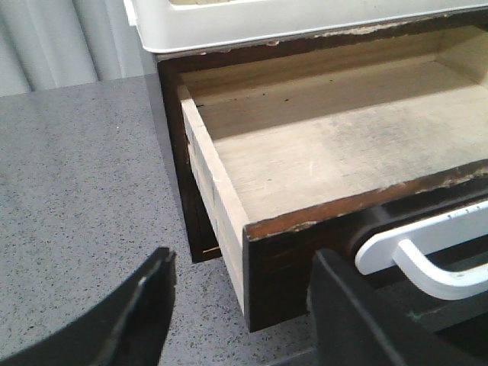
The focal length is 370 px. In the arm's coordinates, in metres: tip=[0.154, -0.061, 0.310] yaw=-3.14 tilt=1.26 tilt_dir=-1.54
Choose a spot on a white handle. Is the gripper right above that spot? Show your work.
White handle: at (446, 285)
Where the gripper would land: below the picture
Offset right in the picture ~ 0.087 m
Offset up in the picture ~ 0.028 m
Picture right, in the arm's axes = (cos(yaw), sin(yaw)) = (cos(-3.14), sin(-3.14)) = (-1.000, -0.002)
Picture up, in the arm's axes = (-sin(yaw), cos(yaw)) = (0.002, -1.000)
Move = offset right * picture right + offset up * picture up = 0.087 * (-1.000, -0.002) + 0.028 * (0.002, -1.000) = (-0.087, -0.028) m
Goal = tip + move = (0.154, -0.061) + (-0.087, -0.028) = (0.067, -0.089) m
Length of the move = sqrt((-0.087)**2 + (-0.028)**2) = 0.091 m
Lined up (within 0.02 m)? 0.091 >= 0.02, so no
